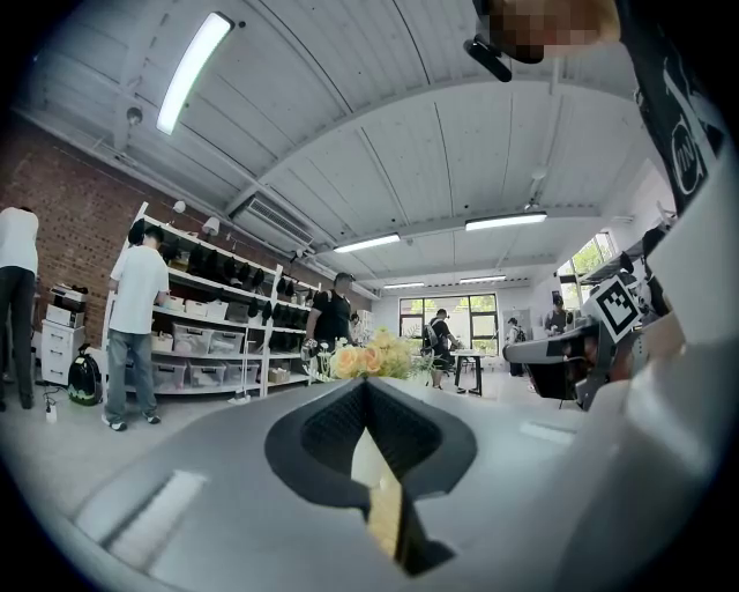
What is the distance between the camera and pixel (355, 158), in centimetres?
174.1 cm.
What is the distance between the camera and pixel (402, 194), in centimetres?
225.6 cm.
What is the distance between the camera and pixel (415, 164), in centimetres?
175.5 cm.
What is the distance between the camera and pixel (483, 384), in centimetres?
322.7 cm.
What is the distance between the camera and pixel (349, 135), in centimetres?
145.3 cm.
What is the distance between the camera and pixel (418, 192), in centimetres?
217.9 cm.
